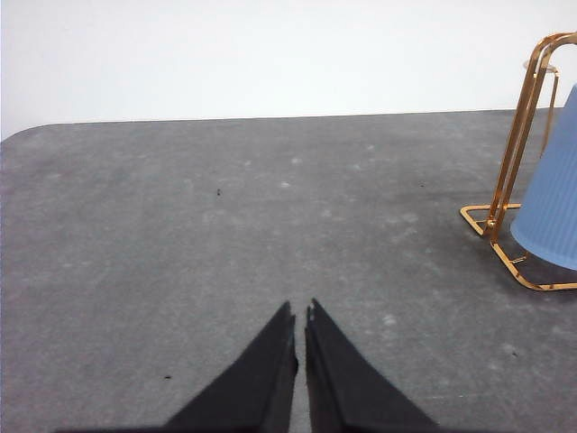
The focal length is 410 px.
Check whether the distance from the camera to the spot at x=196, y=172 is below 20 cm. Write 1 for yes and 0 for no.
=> 0
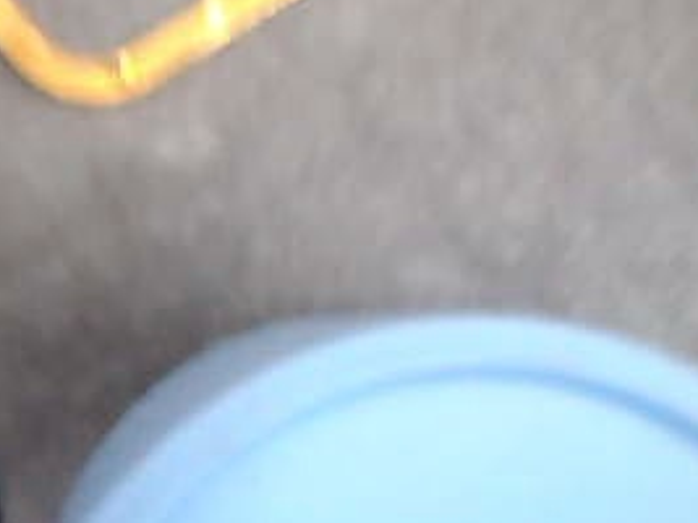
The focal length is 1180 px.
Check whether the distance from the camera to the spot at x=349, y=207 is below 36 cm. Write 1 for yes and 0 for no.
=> 1
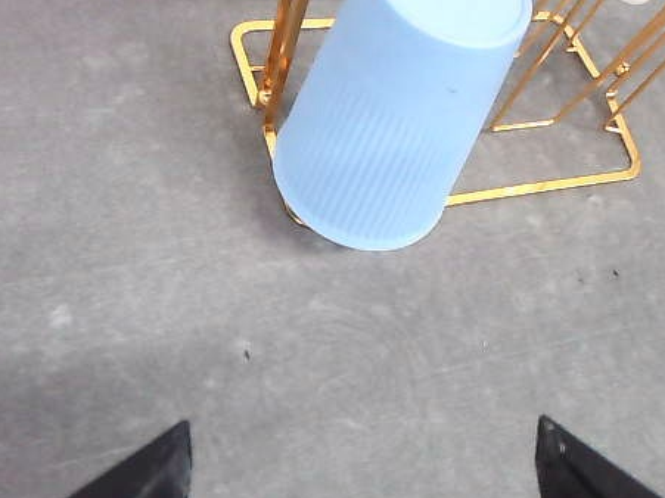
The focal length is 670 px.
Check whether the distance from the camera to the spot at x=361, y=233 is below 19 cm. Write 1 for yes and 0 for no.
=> 0
